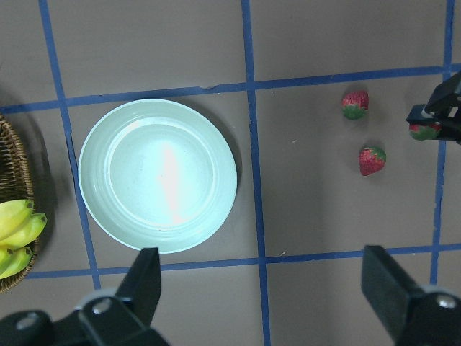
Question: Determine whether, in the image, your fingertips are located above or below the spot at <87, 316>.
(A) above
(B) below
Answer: (A)

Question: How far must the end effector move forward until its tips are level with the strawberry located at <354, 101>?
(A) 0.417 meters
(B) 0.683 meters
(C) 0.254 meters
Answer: (C)

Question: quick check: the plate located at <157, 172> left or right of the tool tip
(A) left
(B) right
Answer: (A)

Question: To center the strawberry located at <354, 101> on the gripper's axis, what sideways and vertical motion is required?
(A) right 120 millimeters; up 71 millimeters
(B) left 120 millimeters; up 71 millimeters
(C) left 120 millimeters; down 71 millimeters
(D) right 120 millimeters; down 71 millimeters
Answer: (A)

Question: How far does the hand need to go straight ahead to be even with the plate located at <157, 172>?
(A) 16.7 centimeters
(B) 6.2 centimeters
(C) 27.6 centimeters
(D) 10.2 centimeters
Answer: (C)

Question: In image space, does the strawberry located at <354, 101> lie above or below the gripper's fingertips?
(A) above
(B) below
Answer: (A)

